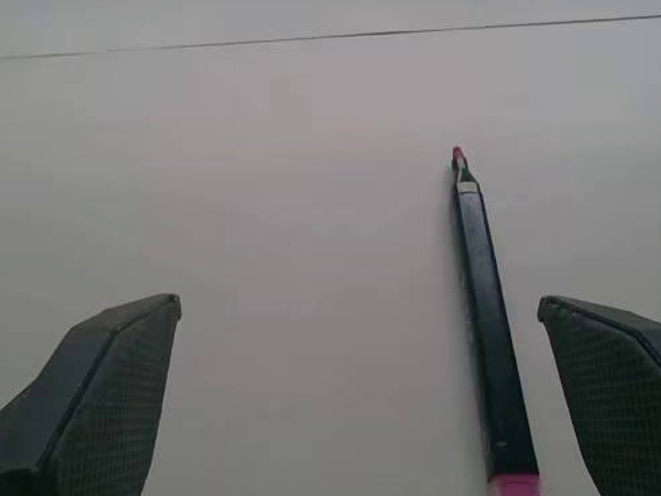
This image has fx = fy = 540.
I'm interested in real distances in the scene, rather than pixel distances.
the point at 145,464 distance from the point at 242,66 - 189 mm.
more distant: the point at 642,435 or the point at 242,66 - The point at 242,66.
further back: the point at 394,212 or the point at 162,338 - The point at 394,212.
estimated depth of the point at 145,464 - 80 mm.
